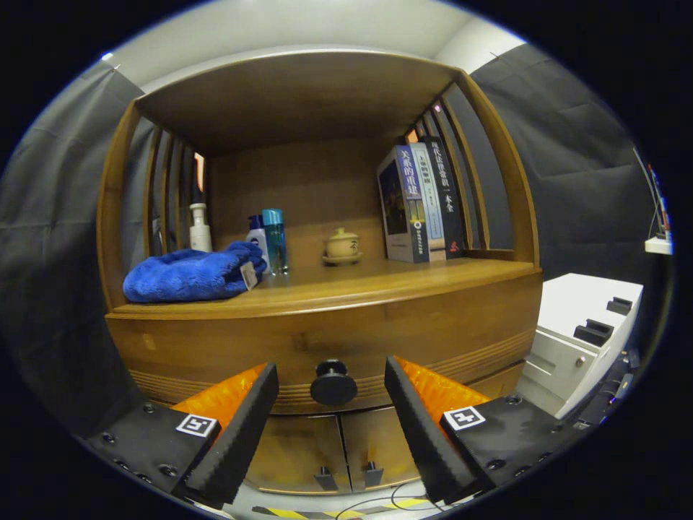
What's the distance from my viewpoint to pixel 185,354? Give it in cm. 19.5
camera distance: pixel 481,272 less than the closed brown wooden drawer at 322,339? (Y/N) N
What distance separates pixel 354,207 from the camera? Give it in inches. 22.4
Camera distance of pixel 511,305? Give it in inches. 9.1
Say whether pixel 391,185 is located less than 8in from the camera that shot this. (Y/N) N
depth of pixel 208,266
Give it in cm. 22.8
